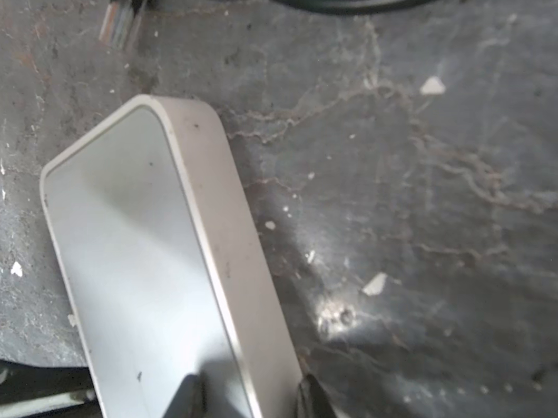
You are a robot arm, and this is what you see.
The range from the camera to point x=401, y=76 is 8.0 cm.
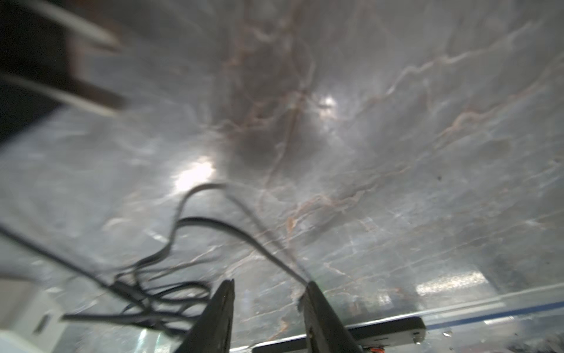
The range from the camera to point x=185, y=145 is 6.2 cm.
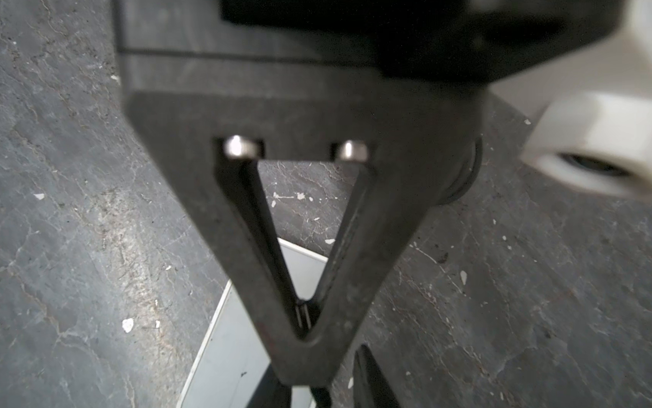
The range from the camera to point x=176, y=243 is 17.0 cm.
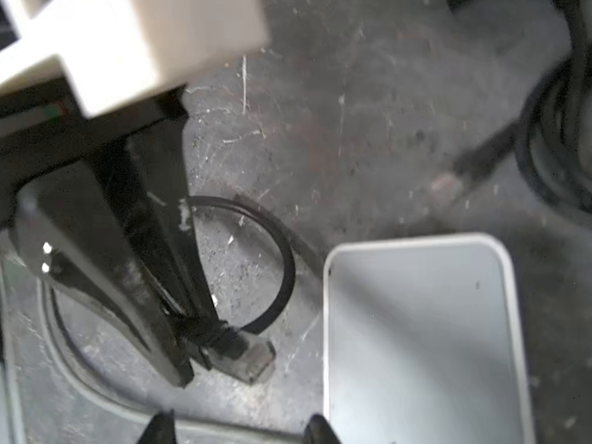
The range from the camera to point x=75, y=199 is 11.0 cm.
